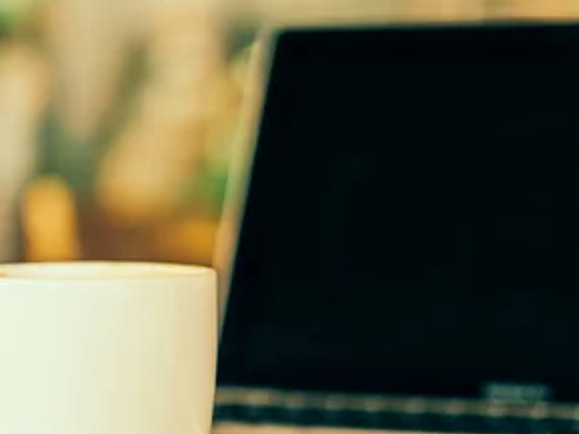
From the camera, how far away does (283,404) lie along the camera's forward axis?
0.81 meters

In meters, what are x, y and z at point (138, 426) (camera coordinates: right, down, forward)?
(-0.05, 0.07, 0.51)

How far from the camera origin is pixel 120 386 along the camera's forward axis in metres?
0.51

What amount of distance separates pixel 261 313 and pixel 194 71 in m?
2.34

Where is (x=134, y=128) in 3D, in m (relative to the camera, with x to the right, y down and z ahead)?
(-0.33, -0.19, 3.15)

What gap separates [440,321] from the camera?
840mm

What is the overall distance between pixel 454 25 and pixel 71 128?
2304 mm

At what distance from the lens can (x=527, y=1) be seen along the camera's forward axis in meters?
2.95

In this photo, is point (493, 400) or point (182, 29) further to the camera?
point (182, 29)

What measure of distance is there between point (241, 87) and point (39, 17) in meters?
0.45

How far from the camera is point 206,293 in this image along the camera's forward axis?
533 mm

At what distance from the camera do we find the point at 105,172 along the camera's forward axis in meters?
3.13

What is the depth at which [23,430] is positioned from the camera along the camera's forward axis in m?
0.51

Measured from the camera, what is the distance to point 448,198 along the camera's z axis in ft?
2.82

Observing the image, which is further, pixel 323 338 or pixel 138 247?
pixel 138 247

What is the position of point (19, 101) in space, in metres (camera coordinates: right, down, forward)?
(-0.56, -0.24, 3.09)

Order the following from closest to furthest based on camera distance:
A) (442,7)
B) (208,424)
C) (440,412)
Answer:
1. (208,424)
2. (440,412)
3. (442,7)

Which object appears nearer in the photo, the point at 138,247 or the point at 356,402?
the point at 356,402

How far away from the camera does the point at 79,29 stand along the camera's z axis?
3148 millimetres

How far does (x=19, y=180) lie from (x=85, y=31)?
1.14ft

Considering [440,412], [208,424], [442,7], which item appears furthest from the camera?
[442,7]

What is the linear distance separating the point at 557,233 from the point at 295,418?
19cm

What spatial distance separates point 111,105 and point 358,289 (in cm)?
234
